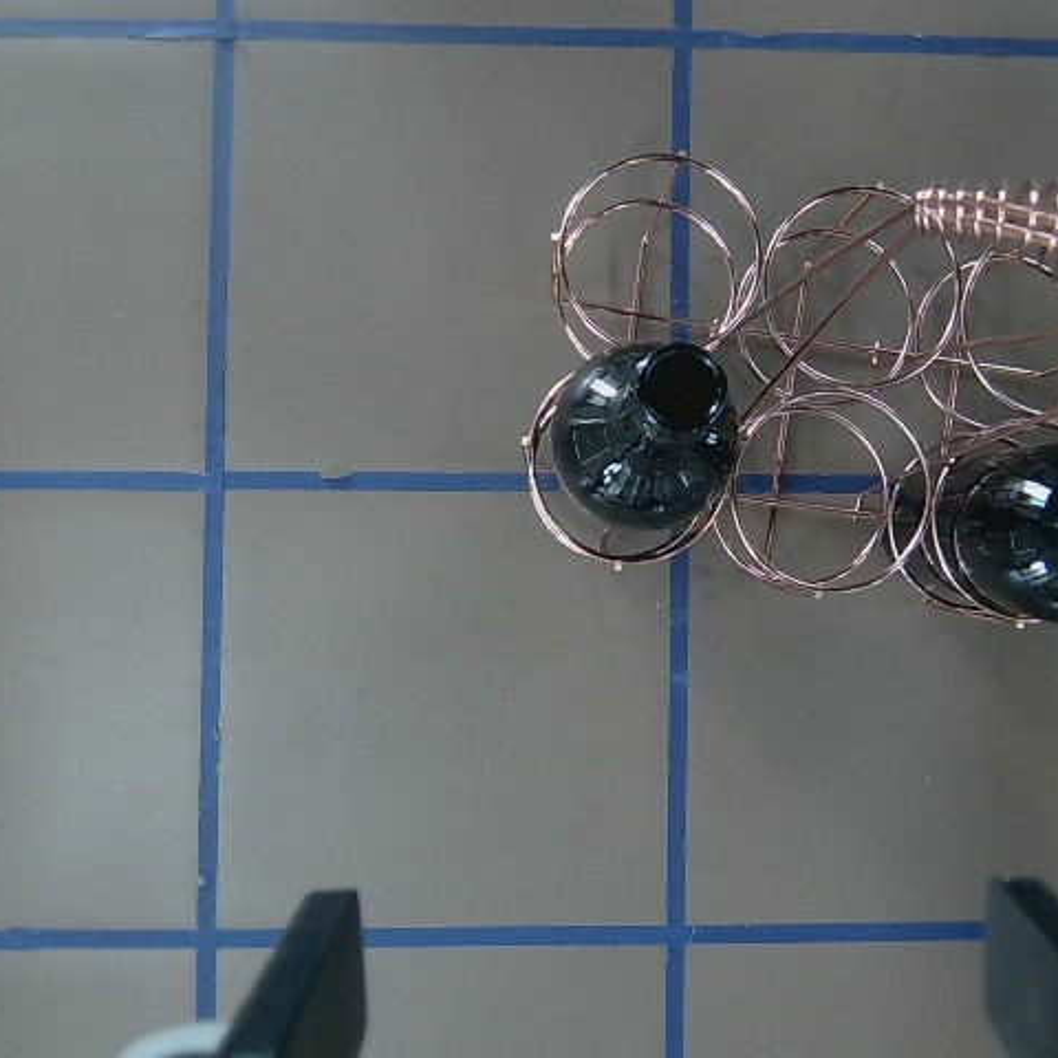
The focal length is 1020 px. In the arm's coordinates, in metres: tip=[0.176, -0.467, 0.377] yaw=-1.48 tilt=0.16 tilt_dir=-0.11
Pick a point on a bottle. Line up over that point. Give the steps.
Bottle: at (646, 419)
Going straight down, the gripper lands at: (595, 687)
Offset right in the image ≈ 0.009 m
Offset up in the image ≈ 0.098 m
Image right, in the arm's axes = (cos(yaw), sin(yaw)) = (cos(-1.48), sin(-1.48)) = (0.091, -0.996)
Image up, in the arm's axes = (-sin(yaw), cos(yaw)) = (0.996, 0.091)
Move = offset right × image right + offset up × image up = 0.009 × (0.091, -0.996) + 0.098 × (0.996, 0.091) = (0.098, 0.000) m
New position = tip + move = (0.176, -0.467) + (0.098, 0.000) = (0.274, -0.467) m
Length of the move = √(0.098² + 0.000²) = 0.098 m
Lined up already (within 0.02 m)? 0.098 ≥ 0.02, so no
